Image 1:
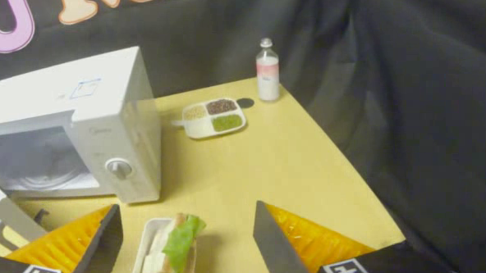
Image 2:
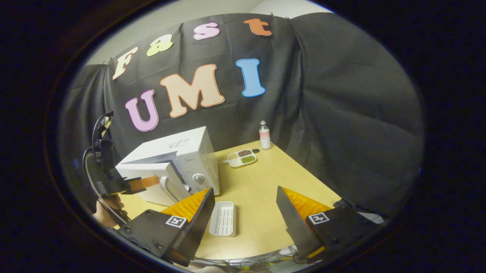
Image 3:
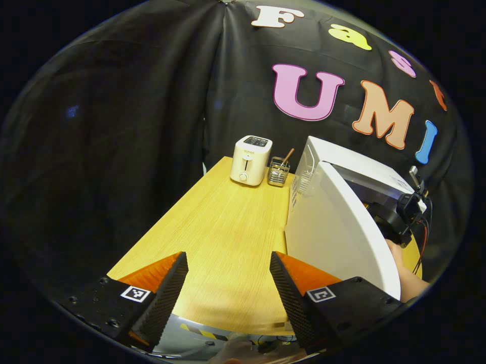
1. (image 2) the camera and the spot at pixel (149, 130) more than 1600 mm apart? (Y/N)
N.
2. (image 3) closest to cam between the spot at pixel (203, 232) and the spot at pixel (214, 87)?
The spot at pixel (203, 232).
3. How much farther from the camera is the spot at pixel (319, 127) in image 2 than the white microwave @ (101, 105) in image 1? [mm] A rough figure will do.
436 mm.
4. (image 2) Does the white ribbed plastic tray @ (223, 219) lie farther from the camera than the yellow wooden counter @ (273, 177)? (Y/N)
N.
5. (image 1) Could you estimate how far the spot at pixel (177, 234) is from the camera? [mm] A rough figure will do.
302 mm.
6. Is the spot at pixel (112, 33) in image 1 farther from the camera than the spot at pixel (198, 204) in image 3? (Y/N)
Y.
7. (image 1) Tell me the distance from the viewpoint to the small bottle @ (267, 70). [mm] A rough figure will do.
678 mm.
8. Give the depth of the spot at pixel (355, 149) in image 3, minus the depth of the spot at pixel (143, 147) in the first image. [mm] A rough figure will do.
190 mm.
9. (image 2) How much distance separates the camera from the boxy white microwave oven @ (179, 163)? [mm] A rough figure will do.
345 mm.
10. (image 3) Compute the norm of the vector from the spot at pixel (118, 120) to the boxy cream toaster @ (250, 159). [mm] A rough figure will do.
446 mm.
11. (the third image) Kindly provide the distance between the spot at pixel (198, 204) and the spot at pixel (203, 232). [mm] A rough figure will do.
113 mm.
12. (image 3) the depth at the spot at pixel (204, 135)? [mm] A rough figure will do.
790 mm.
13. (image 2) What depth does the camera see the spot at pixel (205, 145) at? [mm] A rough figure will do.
470 mm.
